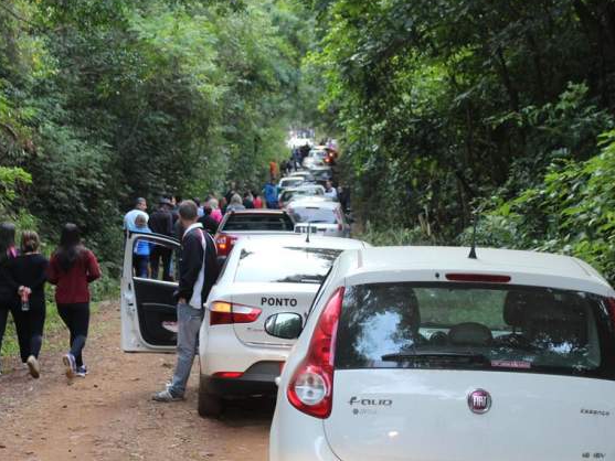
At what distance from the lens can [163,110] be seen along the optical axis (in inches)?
1265

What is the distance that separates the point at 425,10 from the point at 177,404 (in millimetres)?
10745

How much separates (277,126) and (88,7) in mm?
36896

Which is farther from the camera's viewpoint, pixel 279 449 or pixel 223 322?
pixel 223 322

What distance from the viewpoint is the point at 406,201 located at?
107ft

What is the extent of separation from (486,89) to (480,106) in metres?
0.76

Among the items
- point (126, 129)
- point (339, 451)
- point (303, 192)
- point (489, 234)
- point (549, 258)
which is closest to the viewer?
point (339, 451)

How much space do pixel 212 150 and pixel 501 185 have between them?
15.0 meters

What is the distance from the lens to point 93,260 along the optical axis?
40.2 feet

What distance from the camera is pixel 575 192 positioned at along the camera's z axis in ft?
47.5

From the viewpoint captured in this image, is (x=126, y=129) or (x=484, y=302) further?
(x=126, y=129)

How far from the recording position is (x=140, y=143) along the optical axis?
3159 centimetres

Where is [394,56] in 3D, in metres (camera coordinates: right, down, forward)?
(1.74, -3.47, 22.11)

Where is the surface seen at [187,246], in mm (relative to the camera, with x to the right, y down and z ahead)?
(-1147, 153, 10562)

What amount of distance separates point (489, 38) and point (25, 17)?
820 cm

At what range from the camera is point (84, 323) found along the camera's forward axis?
12.3 metres

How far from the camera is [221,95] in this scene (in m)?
34.5

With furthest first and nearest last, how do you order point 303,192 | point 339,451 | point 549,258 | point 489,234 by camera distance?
point 303,192 → point 489,234 → point 549,258 → point 339,451

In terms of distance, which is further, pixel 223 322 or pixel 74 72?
pixel 74 72

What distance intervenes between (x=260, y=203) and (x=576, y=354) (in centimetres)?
2641

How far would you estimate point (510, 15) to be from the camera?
19939 millimetres

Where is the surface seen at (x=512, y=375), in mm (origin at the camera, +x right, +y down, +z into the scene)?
(899, 636, 4882)

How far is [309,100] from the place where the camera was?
56516 mm
